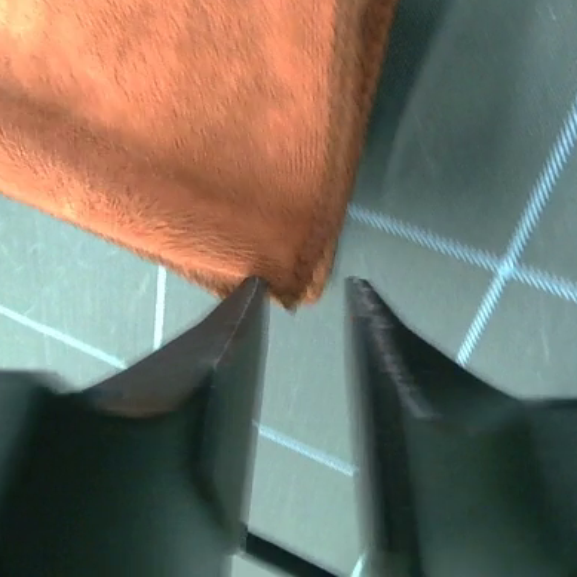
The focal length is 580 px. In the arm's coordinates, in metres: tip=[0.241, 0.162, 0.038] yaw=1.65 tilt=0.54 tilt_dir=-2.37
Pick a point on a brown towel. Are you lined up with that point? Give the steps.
Brown towel: at (138, 49)
Where the gripper would land: (324, 261)
Gap right in the image ≈ -0.051 m
Gap up in the image ≈ 0.055 m
Image right, in the arm's axes = (cos(yaw), sin(yaw)) = (cos(1.65), sin(1.65)) = (-0.079, 0.997)
Image up, in the arm's axes = (-sin(yaw), cos(yaw)) = (-0.997, -0.079)
Move = gap right × image right + gap up × image up = -0.051 × (-0.079, 0.997) + 0.055 × (-0.997, -0.079) = (-0.051, -0.055) m
Goal = tip + move = (0.241, 0.162) + (-0.051, -0.055) = (0.190, 0.107) m
Length of the move = √((-0.051)² + (-0.055)²) = 0.075 m
Lined up (within 0.02 m)? 0.075 ≥ 0.02, so no
